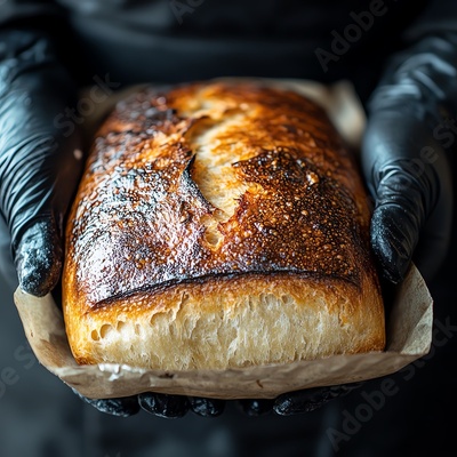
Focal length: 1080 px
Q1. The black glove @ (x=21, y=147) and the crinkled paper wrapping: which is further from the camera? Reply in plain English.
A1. Looking at the black glove @ (x=21, y=147) and the crinkled paper wrapping, the one further back is the black glove.

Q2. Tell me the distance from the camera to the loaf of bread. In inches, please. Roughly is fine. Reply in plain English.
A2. The camera depth at the loaf of bread is 20 inches.

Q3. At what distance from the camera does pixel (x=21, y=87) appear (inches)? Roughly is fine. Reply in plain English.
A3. The distance between the lens and pixel (x=21, y=87) is 24 inches.

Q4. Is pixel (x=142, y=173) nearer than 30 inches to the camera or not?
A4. Yep.

